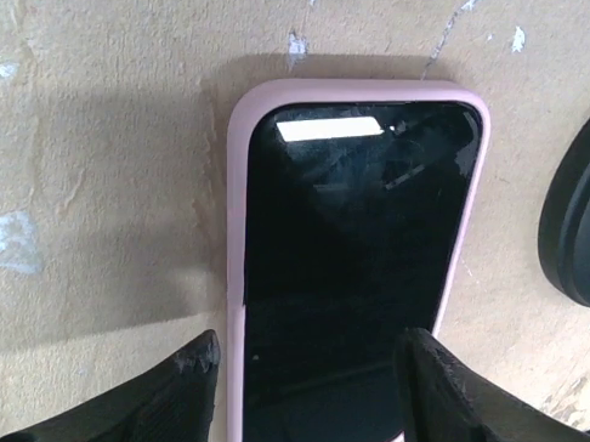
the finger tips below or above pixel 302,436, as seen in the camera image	above
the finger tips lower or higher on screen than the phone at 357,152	lower
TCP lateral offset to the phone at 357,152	right 1.1 cm
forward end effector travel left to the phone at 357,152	3.1 cm
